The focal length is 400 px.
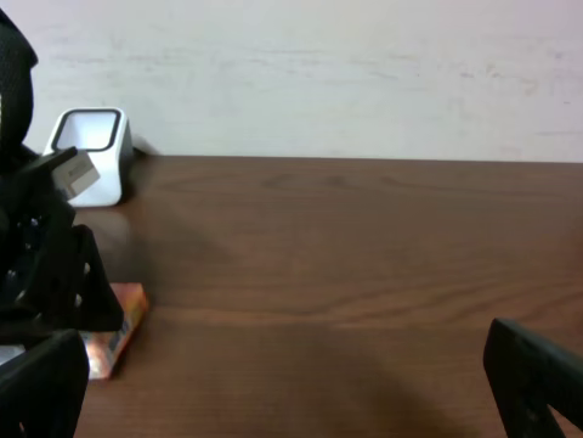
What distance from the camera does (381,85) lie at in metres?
0.55

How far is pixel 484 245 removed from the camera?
1.374 ft

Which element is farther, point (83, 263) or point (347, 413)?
point (347, 413)

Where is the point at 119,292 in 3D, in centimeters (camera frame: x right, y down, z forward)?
(-13.1, 5.6, 29.5)

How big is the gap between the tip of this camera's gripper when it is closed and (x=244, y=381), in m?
0.19

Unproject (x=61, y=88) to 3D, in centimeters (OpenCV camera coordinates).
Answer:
(-31.9, -18.1, 53.0)

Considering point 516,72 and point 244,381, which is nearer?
point 244,381

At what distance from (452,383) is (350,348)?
0.07 meters

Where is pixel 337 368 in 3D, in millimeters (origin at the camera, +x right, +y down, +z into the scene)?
(32, 106, 281)

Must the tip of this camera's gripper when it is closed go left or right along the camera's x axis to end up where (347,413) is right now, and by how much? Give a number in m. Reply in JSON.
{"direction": "right", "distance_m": 0.039}

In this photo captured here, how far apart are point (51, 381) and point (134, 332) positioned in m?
0.24

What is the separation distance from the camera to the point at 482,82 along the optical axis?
55.5cm

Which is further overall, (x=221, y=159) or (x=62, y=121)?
(x=221, y=159)

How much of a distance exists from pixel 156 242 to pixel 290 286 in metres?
0.15

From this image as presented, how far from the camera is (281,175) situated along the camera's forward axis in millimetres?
544

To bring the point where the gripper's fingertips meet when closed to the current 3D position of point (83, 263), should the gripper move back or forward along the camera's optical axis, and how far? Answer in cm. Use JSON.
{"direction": "forward", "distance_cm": 12.6}

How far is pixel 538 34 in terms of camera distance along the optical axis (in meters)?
0.53

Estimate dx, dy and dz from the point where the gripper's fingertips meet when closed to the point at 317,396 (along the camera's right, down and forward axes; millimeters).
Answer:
(21, 83, 167)

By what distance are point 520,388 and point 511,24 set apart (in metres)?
0.58

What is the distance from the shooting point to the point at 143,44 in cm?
50.7

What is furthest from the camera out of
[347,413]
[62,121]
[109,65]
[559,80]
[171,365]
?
[559,80]

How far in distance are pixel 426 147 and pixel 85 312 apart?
0.52 metres

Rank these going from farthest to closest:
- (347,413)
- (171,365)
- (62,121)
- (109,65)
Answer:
(109,65), (62,121), (171,365), (347,413)

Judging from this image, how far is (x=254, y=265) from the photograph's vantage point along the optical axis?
375 millimetres

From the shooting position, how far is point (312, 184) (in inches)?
20.71

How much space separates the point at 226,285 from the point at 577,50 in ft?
1.84

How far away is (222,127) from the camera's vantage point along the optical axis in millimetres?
570
